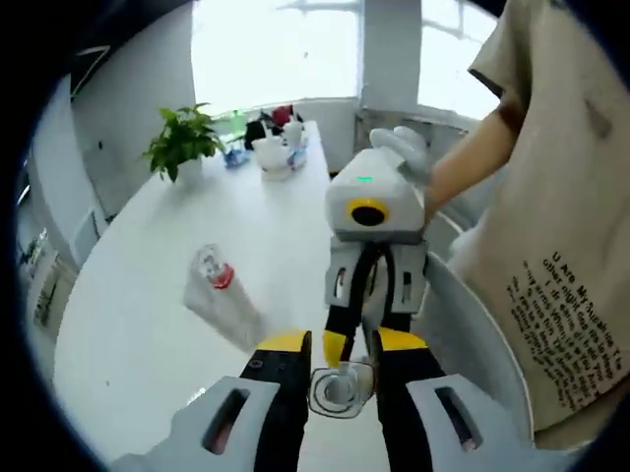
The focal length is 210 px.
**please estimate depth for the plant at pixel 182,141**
Approx. 0.581 m

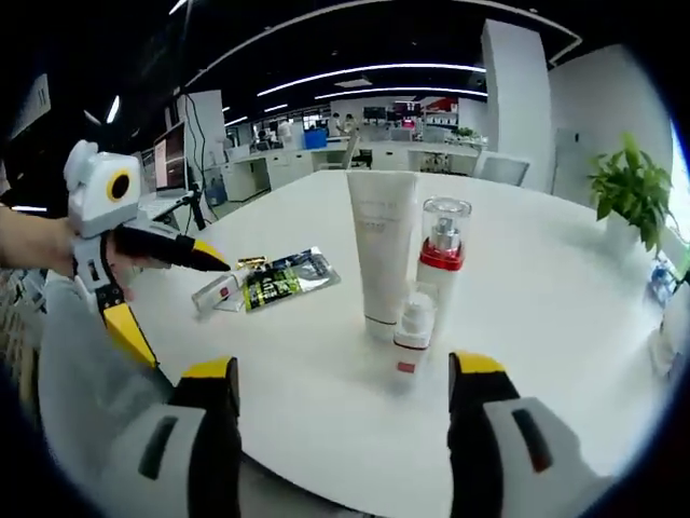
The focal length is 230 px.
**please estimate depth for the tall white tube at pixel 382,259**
Approx. 0.202 m

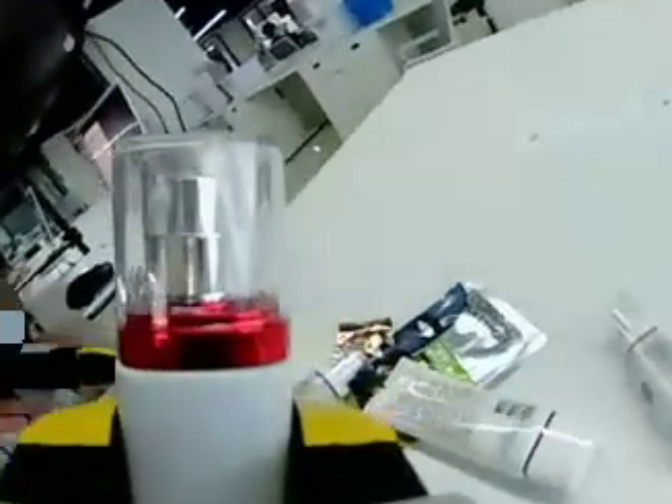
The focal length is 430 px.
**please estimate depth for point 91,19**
Approx. 3.659 m

